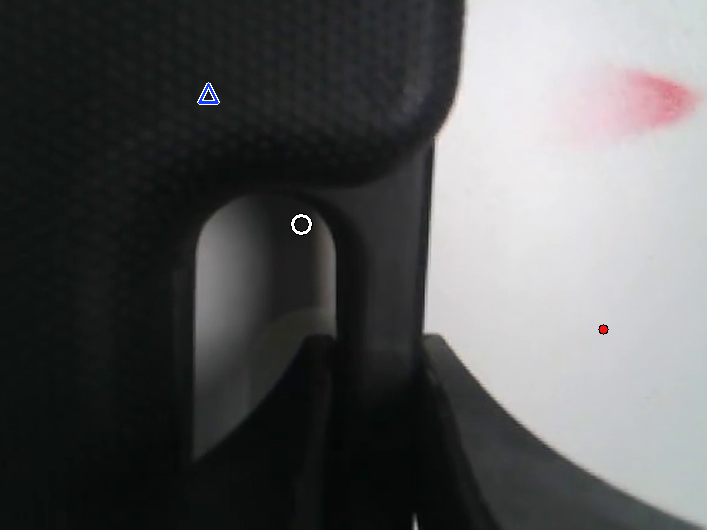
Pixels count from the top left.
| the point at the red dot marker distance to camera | 14.6 cm |
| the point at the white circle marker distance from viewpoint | 12.9 cm |
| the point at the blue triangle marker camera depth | 7.6 cm |
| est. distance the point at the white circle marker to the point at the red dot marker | 7.5 cm |
